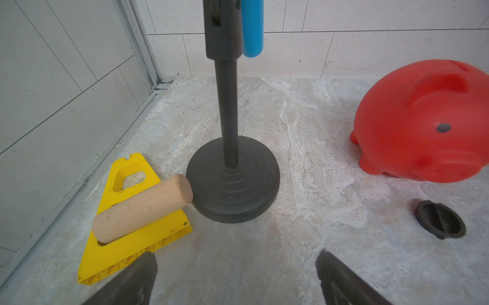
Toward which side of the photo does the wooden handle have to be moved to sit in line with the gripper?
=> Right.
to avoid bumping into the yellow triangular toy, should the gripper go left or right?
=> Right.
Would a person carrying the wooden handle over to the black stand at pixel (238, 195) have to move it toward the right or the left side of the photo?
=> Right.
